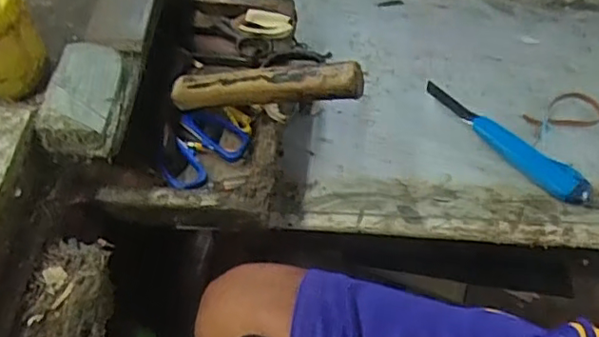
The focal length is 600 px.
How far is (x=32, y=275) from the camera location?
1.545ft

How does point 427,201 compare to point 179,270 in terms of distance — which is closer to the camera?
point 427,201

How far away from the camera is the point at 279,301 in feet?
1.639

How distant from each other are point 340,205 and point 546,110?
0.943 ft

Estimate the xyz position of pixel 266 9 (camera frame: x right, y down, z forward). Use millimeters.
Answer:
(-38, -187, 699)

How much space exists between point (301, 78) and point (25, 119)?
242 mm

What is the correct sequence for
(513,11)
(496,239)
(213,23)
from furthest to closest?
1. (513,11)
2. (213,23)
3. (496,239)

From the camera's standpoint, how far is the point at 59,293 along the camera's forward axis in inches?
18.57

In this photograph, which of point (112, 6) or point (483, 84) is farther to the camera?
point (483, 84)

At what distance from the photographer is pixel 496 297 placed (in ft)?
2.991

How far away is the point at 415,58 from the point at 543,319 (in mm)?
447

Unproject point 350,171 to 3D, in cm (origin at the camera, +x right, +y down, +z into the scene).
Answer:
(5.6, 0.4, 66.2)

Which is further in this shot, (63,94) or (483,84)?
(483,84)

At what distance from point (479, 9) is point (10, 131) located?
2.076ft

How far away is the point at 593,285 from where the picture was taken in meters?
0.895

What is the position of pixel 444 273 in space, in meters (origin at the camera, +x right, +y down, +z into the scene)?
(0.220, 0.159, 0.904)

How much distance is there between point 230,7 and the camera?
704 millimetres

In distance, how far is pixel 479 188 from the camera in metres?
0.654

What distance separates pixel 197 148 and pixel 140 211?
9.5cm

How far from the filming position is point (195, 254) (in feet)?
3.034

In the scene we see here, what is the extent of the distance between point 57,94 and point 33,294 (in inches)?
6.45

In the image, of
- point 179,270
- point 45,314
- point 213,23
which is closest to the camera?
point 45,314

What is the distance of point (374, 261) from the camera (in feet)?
2.953
